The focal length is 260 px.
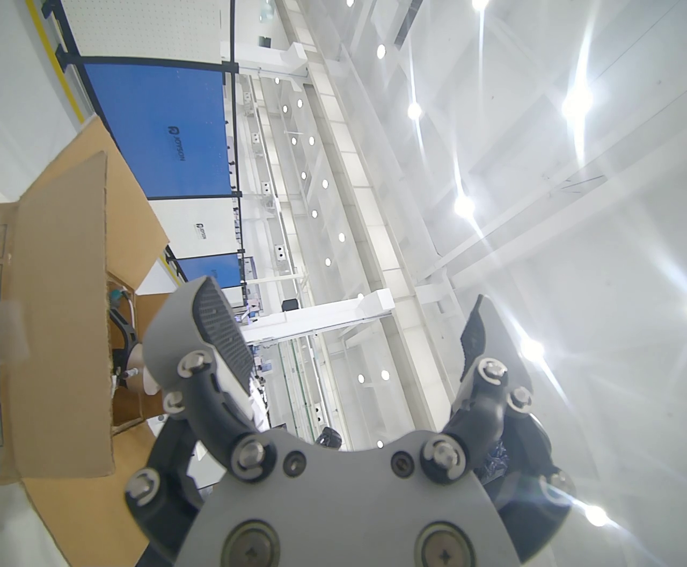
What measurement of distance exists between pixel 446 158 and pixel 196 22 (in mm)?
6307

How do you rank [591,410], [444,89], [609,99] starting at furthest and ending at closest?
[444,89] → [591,410] → [609,99]

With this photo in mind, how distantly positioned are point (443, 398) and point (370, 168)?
26.394 feet

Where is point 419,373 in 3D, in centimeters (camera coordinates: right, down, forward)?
(208.6, 273.4, 769.5)

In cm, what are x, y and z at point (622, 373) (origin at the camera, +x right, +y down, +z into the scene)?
(459.7, 153.5, 397.4)

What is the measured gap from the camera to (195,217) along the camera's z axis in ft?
10.22

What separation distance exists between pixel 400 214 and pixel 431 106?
3040mm

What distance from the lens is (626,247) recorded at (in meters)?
3.72

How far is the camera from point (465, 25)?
17.482ft

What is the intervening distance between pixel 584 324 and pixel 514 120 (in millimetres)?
4163

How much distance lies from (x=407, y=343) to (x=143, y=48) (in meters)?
7.92

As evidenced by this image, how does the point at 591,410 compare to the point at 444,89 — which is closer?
the point at 591,410

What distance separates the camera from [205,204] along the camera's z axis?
117.28 inches

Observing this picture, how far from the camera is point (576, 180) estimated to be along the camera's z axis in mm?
4231

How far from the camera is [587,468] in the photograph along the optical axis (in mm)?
4528

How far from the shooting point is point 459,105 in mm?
5976

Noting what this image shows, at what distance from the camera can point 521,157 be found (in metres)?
5.01

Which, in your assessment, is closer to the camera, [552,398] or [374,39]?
[552,398]

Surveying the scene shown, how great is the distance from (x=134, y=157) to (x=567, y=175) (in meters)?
6.20

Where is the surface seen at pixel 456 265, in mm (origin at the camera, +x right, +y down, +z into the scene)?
(2930, -491, 7106)

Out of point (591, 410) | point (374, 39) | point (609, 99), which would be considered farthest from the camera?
point (374, 39)

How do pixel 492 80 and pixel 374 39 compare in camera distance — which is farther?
pixel 374 39

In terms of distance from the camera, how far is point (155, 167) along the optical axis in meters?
2.35
